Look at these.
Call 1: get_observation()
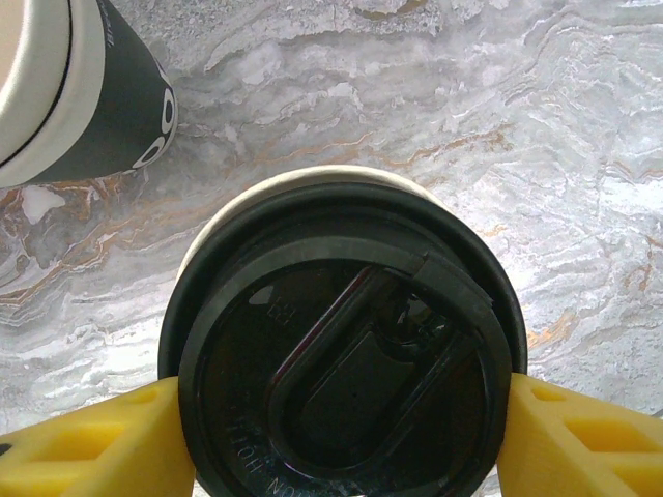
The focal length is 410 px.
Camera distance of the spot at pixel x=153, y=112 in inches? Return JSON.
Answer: {"result_in": 6.4}
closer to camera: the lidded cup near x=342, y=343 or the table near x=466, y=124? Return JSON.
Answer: {"result": "lidded cup"}
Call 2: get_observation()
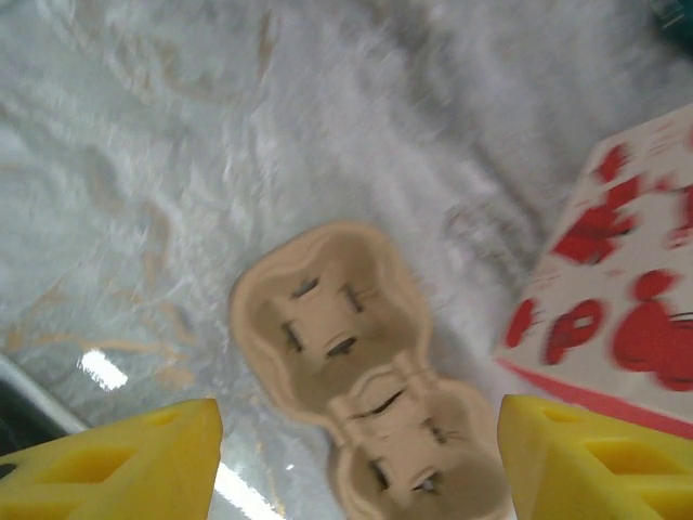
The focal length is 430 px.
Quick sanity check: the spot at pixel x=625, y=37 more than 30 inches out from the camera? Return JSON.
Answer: {"result": false}
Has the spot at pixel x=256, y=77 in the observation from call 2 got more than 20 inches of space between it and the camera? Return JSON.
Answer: {"result": false}
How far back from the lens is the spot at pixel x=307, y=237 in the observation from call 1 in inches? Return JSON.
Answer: {"result_in": 3.0}
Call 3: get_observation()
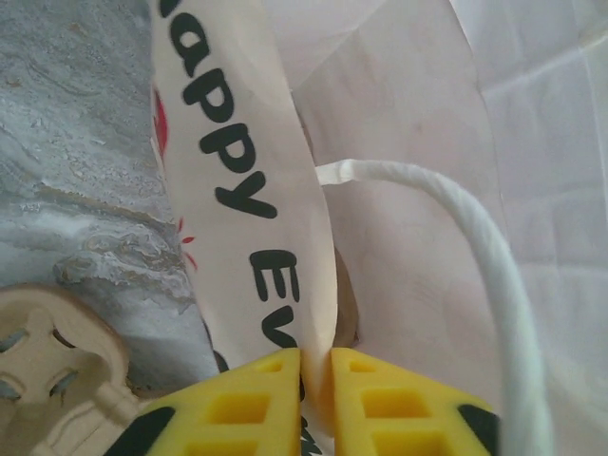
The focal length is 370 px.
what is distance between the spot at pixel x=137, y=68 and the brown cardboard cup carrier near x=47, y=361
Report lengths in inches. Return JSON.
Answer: {"result_in": 9.3}
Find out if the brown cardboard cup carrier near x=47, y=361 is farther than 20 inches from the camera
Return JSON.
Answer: {"result": false}
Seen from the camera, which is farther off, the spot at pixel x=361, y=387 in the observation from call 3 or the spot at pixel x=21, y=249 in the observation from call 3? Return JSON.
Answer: {"result": "spot at pixel x=21, y=249 in the observation from call 3"}
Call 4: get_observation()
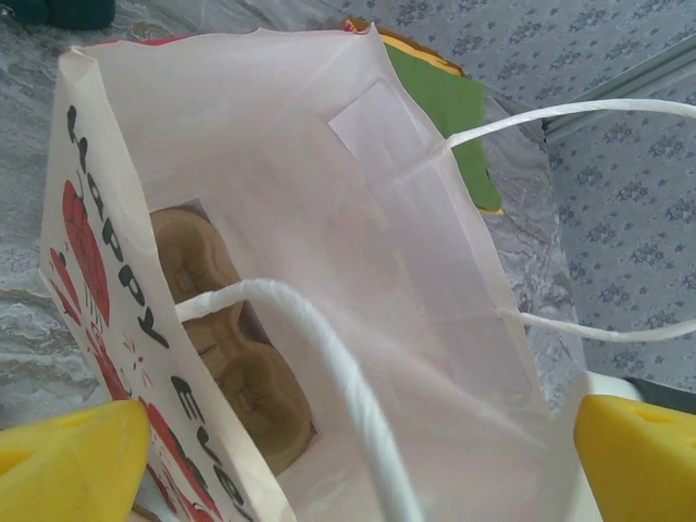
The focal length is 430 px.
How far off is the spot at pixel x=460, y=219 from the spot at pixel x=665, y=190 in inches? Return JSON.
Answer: {"result_in": 28.2}
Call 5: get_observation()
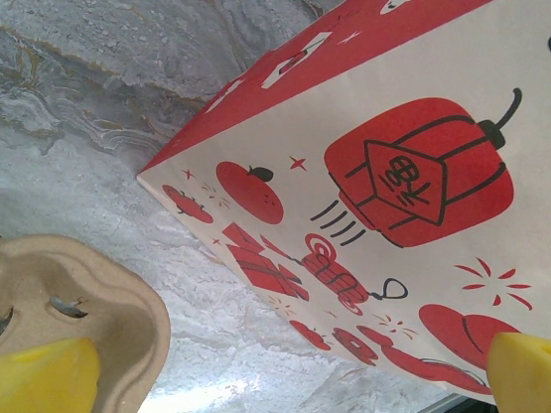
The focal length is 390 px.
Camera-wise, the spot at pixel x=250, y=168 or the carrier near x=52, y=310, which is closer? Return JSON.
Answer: {"result": "spot at pixel x=250, y=168"}
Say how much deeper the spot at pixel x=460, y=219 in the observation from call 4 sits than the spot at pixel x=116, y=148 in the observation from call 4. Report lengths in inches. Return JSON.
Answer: {"result_in": 3.2}
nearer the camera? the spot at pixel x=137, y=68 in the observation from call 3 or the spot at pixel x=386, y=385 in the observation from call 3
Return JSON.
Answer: {"result": "spot at pixel x=386, y=385 in the observation from call 3"}
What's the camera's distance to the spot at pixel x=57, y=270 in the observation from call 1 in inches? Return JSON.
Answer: {"result_in": 8.4}
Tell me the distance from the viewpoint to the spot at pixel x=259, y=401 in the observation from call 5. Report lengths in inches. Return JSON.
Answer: {"result_in": 11.7}
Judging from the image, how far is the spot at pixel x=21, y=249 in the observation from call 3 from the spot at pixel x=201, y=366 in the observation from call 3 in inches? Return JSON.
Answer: {"result_in": 6.5}
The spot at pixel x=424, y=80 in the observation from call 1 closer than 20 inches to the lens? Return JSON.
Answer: {"result": true}
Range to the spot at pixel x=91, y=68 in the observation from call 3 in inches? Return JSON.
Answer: {"result_in": 11.5}
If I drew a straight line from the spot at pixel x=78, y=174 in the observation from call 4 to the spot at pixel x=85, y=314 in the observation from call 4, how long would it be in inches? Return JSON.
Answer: {"result_in": 4.5}
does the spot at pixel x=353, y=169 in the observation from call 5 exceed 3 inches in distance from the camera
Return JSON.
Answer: {"result": true}
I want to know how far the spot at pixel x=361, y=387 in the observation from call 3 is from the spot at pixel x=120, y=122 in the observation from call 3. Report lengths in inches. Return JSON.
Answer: {"result_in": 11.9}
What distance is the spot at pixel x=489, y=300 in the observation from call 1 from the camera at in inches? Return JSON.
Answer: {"result_in": 3.1}
